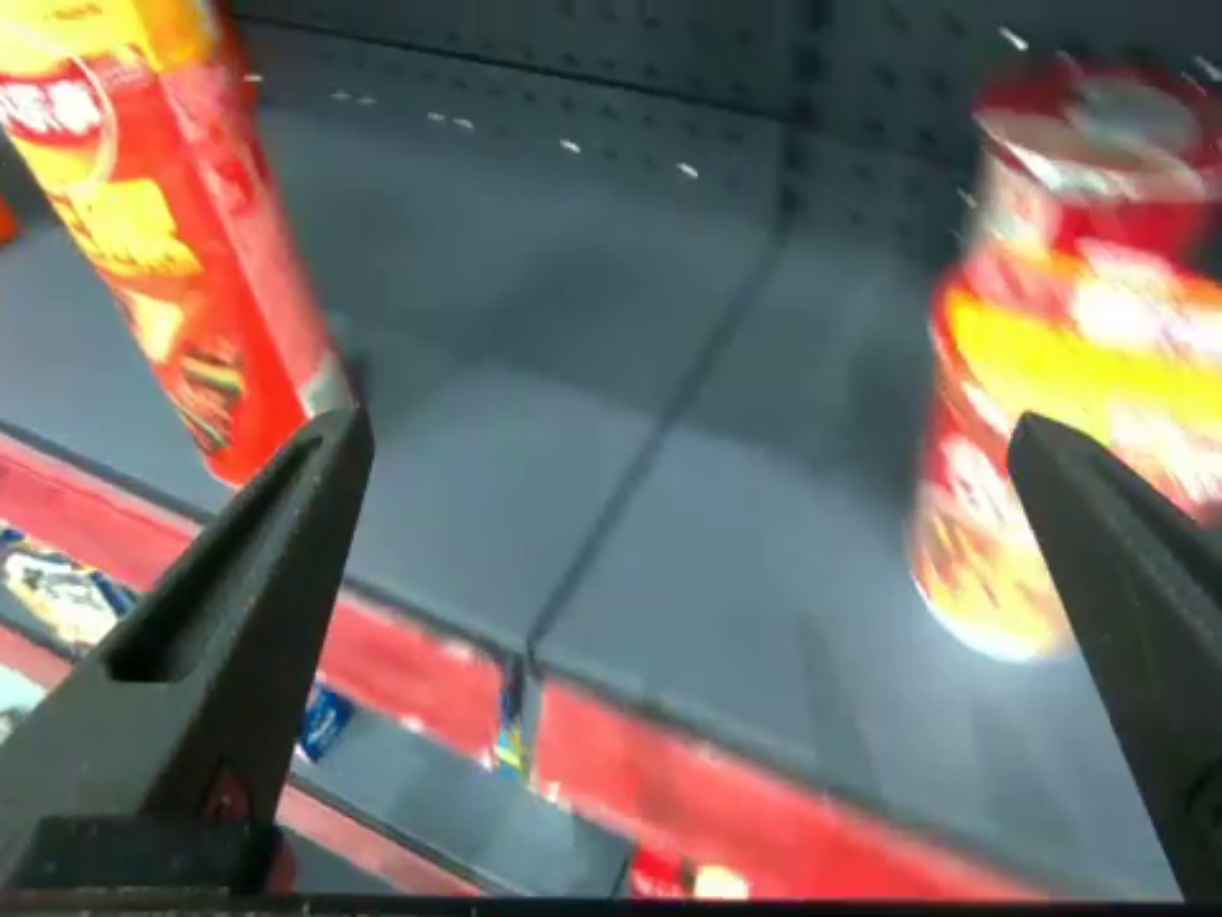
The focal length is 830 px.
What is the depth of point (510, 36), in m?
0.486
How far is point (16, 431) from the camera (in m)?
0.373
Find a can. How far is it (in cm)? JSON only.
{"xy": [161, 243], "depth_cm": 25.5}
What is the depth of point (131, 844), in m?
0.061
